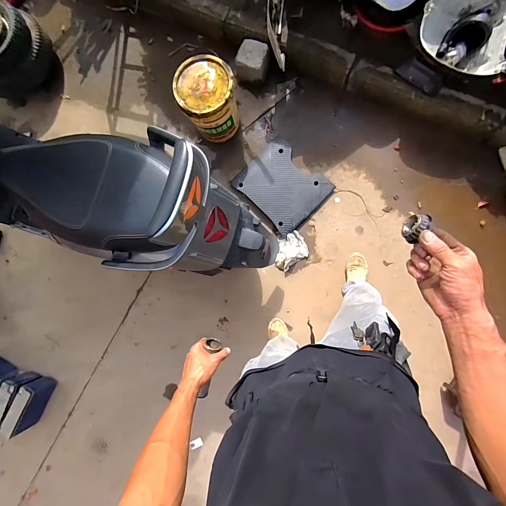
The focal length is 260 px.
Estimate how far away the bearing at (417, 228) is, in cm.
41.6
